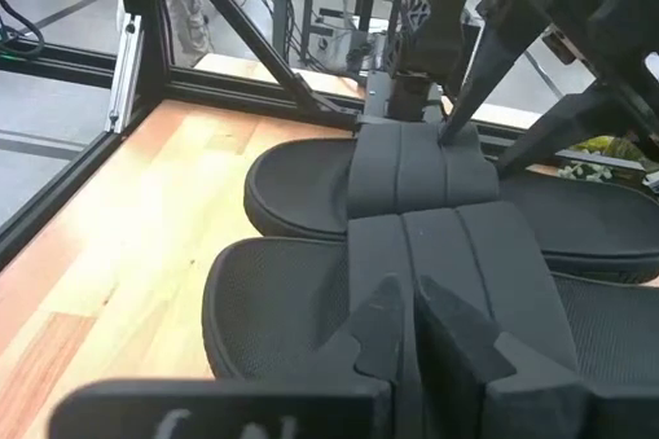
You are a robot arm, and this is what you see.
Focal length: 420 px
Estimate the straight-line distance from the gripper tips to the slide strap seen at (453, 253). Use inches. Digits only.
2.2
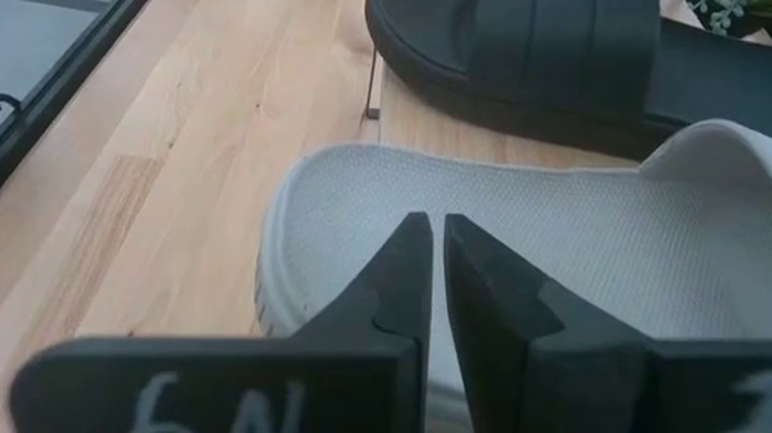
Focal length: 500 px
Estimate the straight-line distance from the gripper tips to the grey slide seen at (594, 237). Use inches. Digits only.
2.6
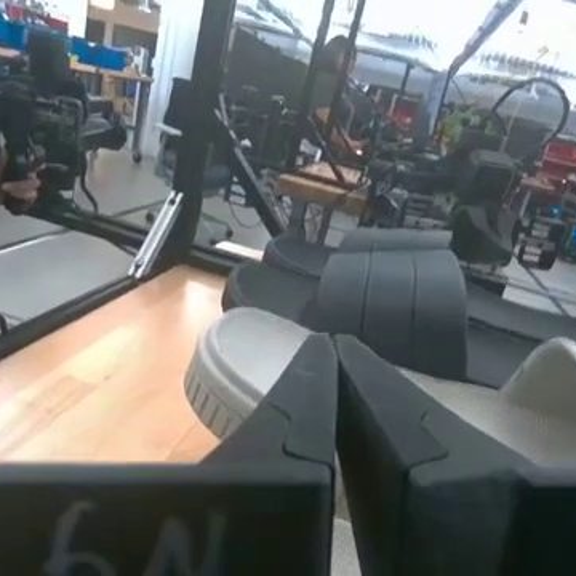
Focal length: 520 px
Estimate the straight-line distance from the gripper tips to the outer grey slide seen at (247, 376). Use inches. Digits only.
2.6
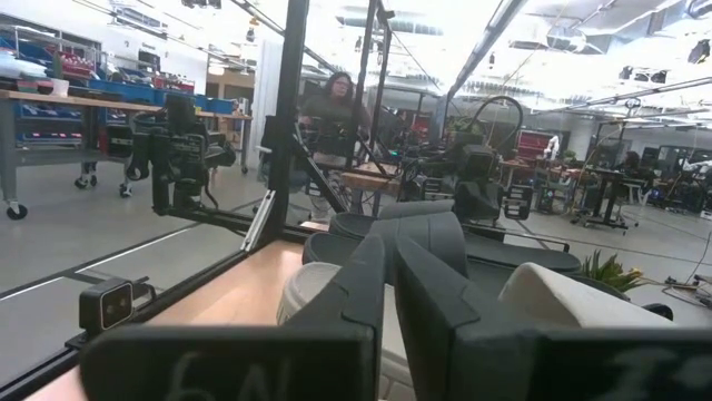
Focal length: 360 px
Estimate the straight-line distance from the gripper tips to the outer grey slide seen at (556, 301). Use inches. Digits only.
4.9
